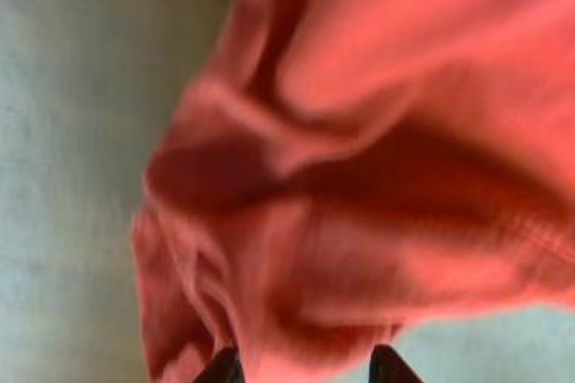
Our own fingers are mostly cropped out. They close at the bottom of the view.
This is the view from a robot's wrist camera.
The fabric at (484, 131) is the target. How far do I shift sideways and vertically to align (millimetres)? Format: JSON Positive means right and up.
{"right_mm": 60, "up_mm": 17}
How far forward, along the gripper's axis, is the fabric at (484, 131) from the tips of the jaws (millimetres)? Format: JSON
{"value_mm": 93}
